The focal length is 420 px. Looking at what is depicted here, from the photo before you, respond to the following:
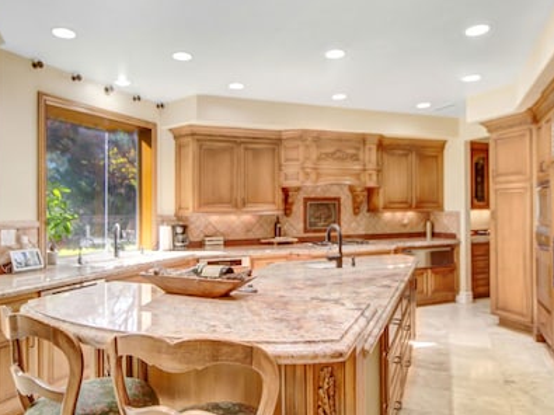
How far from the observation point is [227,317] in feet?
5.14

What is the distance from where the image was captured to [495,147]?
4.92 meters

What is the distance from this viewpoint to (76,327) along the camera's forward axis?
1414 millimetres

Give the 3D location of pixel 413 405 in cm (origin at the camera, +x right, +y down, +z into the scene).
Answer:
(94, 138, 290)

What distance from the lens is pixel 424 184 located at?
6.24m

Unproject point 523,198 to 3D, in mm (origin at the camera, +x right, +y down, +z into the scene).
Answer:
(2640, -91, 4567)

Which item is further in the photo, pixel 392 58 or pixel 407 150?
pixel 407 150

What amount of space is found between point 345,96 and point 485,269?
11.4ft

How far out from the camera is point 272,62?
12.8ft

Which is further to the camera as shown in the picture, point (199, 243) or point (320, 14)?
point (199, 243)

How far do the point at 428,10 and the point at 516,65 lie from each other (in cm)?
164

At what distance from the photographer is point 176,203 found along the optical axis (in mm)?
5137

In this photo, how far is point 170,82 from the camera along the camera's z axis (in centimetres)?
438

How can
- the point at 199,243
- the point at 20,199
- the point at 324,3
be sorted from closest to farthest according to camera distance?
1. the point at 324,3
2. the point at 20,199
3. the point at 199,243

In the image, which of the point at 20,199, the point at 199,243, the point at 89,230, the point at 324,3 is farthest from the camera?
the point at 199,243

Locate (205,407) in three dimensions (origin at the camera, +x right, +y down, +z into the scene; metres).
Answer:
(-0.22, 0.63, 1.30)

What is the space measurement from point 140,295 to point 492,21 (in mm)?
3038

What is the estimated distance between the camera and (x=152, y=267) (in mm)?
3950

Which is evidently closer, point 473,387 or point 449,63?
point 473,387

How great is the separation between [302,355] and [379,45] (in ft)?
9.99

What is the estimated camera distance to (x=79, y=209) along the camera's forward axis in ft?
14.0

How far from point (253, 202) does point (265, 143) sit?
758 millimetres

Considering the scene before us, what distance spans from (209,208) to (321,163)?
1581 mm
